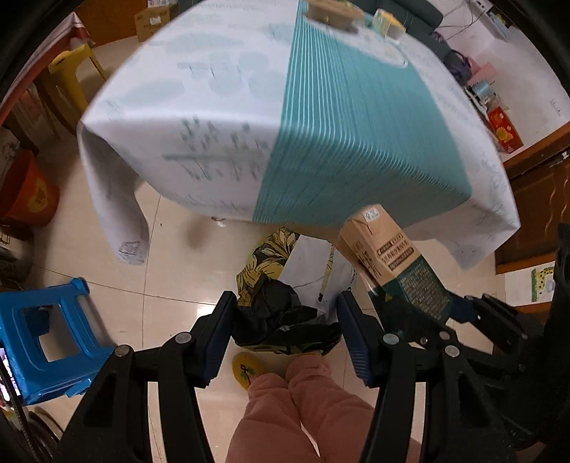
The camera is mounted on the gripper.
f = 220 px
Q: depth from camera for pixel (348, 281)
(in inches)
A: 4.4 in
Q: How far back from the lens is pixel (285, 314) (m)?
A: 0.086 m
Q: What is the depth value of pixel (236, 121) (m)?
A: 0.135 m
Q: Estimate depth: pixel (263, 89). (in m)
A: 0.137 m
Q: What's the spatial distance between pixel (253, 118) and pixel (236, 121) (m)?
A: 0.012 m
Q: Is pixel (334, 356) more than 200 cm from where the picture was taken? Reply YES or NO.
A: NO
